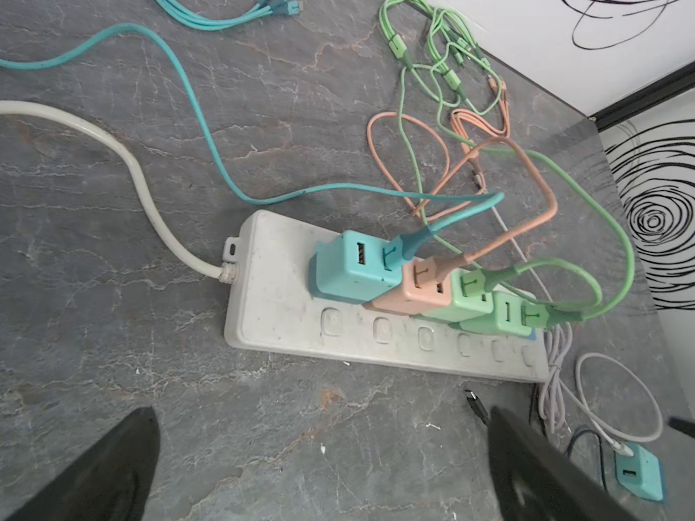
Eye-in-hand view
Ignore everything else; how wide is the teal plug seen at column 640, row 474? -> About 2 inches
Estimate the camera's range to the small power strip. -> About 8 inches
